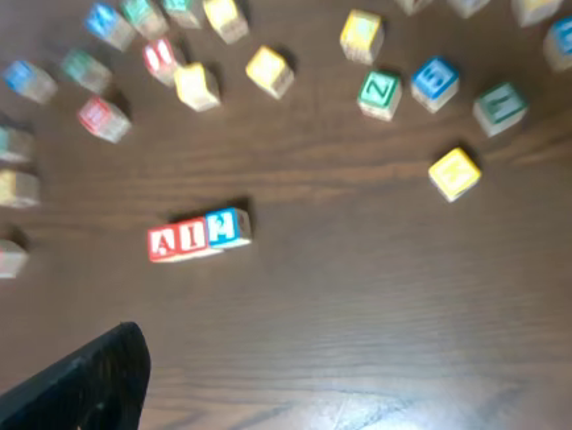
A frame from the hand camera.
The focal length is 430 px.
<question>From the camera's view, is the claim 'the block at (454, 172) is not left of the yellow cube at (228, 23)' mistaken?</question>
<answer>no</answer>
<question>If a robot used the block at (454, 172)'s position as its estimate of where the yellow cube at (228, 23) is, which way would that estimate be off in the image, right or left?</question>
<answer>right</answer>
